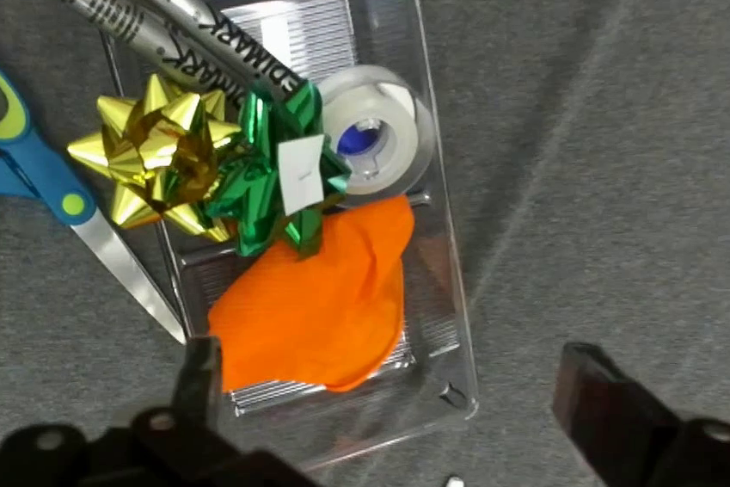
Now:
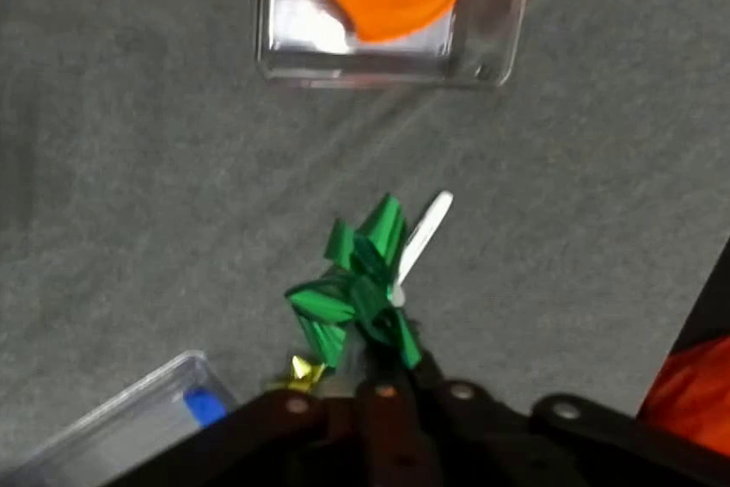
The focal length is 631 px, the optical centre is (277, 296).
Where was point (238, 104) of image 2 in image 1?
hidden
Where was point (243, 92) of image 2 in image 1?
hidden
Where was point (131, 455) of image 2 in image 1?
out of view
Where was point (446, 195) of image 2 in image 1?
[455, 481]
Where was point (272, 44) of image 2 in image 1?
[239, 409]
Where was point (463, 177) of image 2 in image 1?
[465, 454]
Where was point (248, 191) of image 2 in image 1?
out of view
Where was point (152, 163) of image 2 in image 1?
out of view
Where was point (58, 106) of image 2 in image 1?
out of view
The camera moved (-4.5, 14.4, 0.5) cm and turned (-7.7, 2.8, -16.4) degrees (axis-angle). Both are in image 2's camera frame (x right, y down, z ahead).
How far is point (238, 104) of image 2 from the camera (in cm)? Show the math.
Same point in image 1: hidden, so can't triangulate
Depth by eye ≈ 35.7 cm
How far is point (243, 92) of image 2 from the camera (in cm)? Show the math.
Same point in image 1: hidden, so can't triangulate
Depth by eye ≈ 35.5 cm
